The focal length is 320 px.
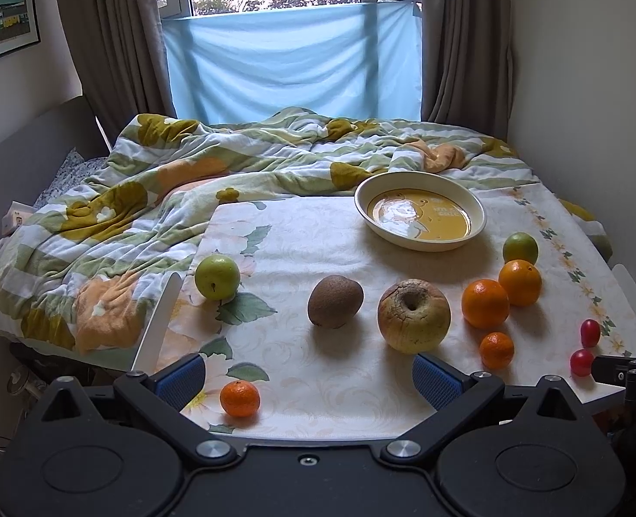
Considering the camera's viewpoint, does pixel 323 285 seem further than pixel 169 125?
No

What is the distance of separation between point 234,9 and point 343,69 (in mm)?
639

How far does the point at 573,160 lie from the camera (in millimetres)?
877

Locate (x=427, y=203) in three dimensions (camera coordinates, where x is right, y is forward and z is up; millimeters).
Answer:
(175, 497, 90)

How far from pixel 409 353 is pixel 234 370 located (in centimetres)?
17.1

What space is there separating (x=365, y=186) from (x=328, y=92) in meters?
1.25

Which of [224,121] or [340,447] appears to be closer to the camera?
[340,447]

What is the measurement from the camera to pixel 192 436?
61 millimetres

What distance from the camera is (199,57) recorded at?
1.35m

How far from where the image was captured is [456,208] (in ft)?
1.59

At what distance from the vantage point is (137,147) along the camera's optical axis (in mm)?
1025

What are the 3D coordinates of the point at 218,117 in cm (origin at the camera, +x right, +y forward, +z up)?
(-52.6, 156.6, 76.9)

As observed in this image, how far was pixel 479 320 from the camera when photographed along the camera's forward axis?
11.97 inches

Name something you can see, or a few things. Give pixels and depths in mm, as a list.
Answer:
- big yellow apple (414, 316): 273 mm
- lime-green fruit (521, 248): 364 mm
- kiwi (334, 302): 318 mm
- floral tabletop (308, 248): 435 mm
- empty cream plate (420, 215): 472 mm
- green apple (217, 277): 348 mm

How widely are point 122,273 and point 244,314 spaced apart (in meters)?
0.55

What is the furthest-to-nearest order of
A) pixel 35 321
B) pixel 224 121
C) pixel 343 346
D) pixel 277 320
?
pixel 224 121 → pixel 35 321 → pixel 277 320 → pixel 343 346

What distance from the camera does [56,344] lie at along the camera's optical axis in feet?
2.10

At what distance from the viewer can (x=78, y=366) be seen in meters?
0.84
